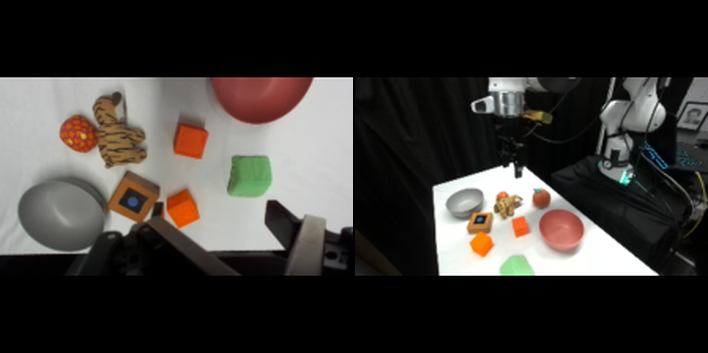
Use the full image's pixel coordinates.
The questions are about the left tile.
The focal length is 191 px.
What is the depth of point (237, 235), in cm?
52.4
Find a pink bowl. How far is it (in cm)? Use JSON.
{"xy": [260, 98], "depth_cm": 38.1}
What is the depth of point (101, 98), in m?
0.335
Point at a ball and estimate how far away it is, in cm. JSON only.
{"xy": [77, 133], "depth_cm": 34.7}
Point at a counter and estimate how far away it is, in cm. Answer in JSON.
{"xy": [331, 150], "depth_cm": 44.0}
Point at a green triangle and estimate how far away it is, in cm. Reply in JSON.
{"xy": [251, 175], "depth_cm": 40.7}
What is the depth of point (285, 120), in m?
0.409
